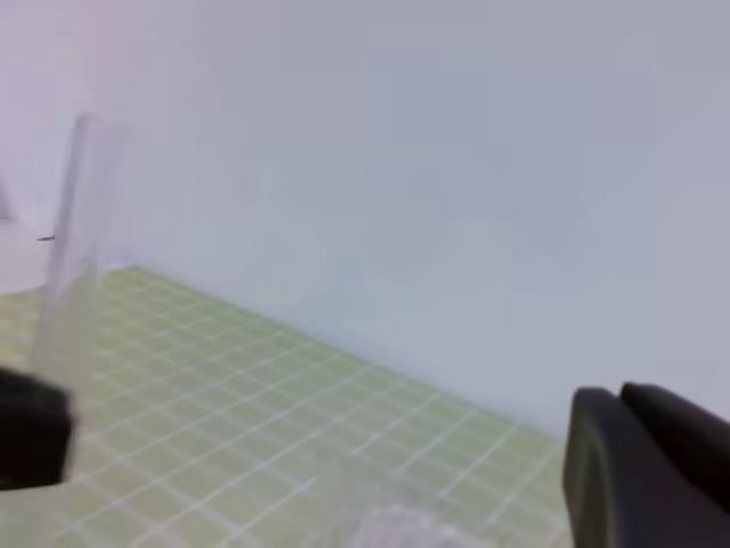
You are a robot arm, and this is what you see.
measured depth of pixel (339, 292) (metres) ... 0.89
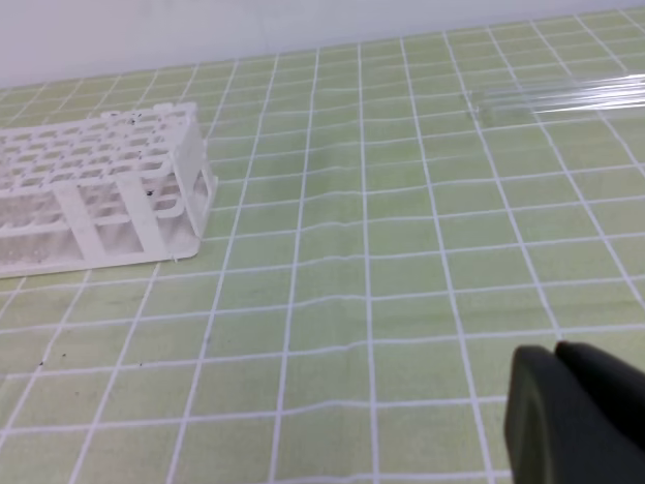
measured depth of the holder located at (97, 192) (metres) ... 0.40
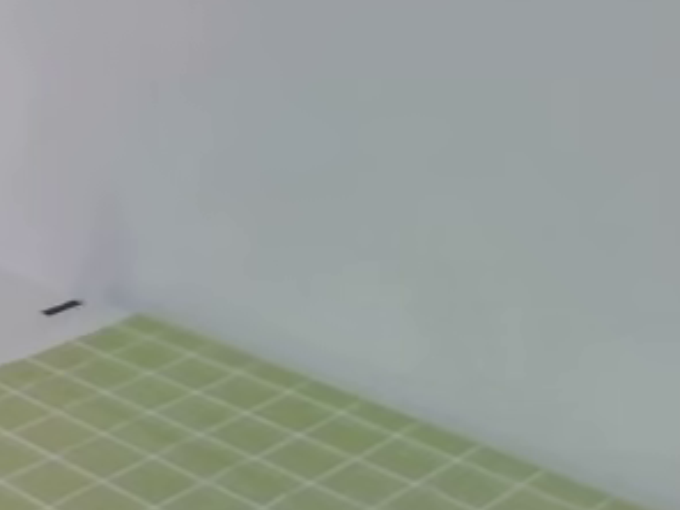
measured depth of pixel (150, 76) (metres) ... 0.98
